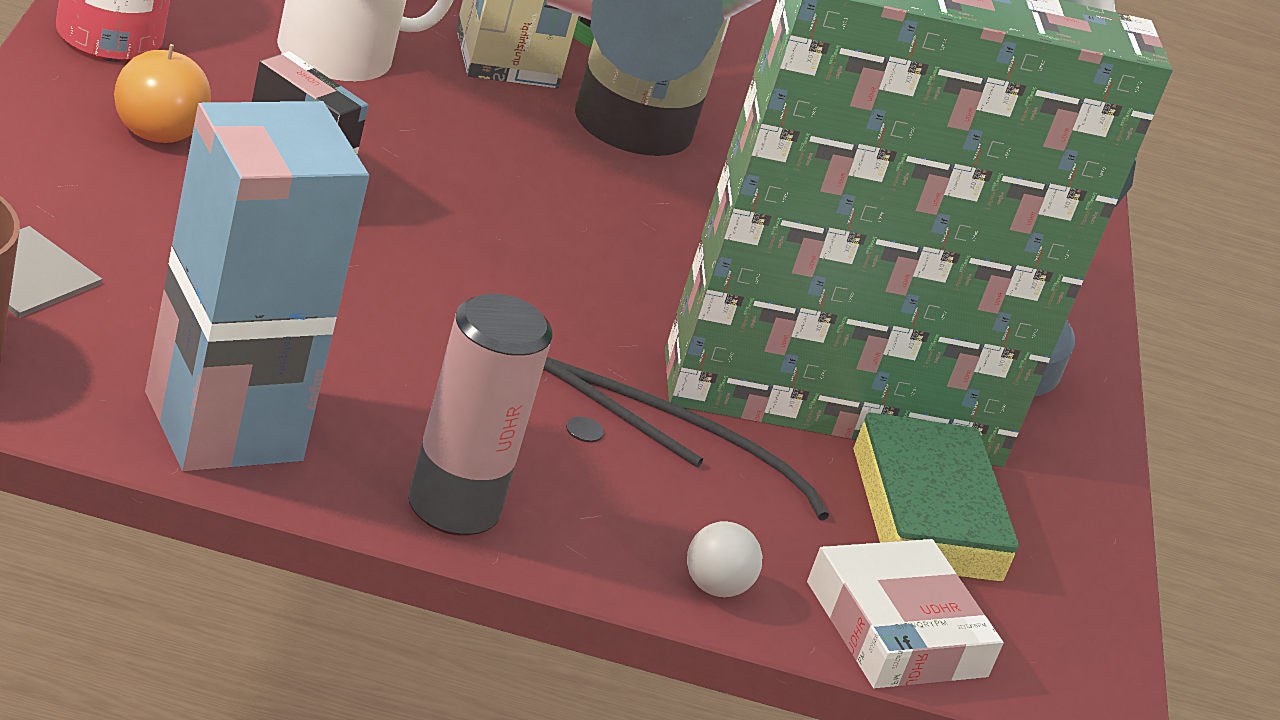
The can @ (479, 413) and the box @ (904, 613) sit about 0.9 feet from each other.
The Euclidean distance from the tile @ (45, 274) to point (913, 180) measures 1.7 feet.
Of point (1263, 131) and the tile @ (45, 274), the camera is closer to the tile @ (45, 274).
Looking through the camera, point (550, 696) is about 8.3 feet away.
